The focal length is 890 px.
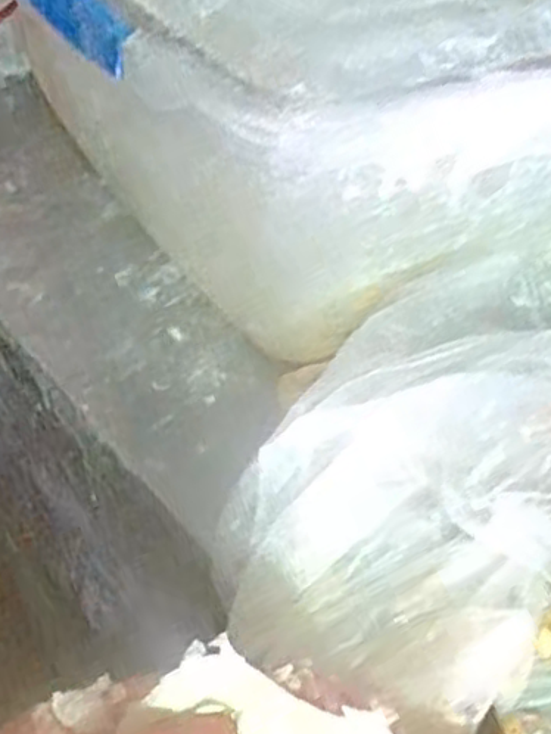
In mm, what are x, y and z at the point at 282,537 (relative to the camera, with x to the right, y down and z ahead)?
(3, 60, 320)

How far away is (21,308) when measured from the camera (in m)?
0.454

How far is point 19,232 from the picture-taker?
500 millimetres

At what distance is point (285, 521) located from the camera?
0.321 metres

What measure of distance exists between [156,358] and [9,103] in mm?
287

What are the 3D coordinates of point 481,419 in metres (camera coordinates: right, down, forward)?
(0.069, 0.017, 0.297)

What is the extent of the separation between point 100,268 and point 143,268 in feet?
0.073

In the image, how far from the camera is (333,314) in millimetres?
407

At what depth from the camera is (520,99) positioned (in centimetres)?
34.4

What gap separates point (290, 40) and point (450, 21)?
6.8 cm

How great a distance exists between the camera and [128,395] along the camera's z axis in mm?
415

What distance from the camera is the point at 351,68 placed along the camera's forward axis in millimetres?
330

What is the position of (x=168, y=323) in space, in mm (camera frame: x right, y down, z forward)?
(-53, -22, 447)

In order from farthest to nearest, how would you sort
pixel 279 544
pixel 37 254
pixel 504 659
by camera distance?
1. pixel 37 254
2. pixel 279 544
3. pixel 504 659

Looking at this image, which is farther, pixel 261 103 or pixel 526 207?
pixel 526 207

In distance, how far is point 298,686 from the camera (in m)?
0.236

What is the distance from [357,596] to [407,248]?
0.158 meters

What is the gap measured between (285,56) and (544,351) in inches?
5.77

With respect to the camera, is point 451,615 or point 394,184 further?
point 394,184

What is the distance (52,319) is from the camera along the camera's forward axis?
0.449m

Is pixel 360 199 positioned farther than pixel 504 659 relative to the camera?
Yes

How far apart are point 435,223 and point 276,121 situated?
0.106 meters

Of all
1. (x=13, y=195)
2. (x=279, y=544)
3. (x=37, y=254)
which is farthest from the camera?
(x=13, y=195)
